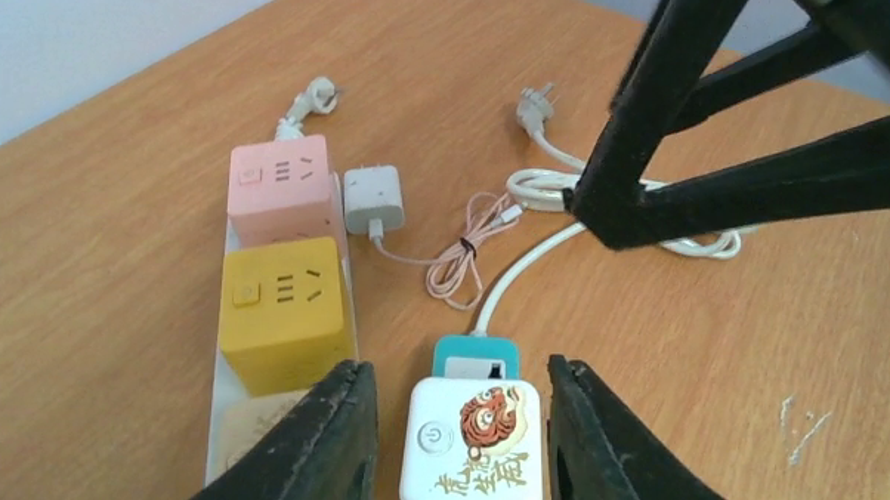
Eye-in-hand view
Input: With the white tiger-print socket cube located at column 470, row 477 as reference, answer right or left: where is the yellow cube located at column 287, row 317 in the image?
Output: left
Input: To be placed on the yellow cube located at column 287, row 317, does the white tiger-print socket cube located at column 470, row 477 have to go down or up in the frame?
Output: up
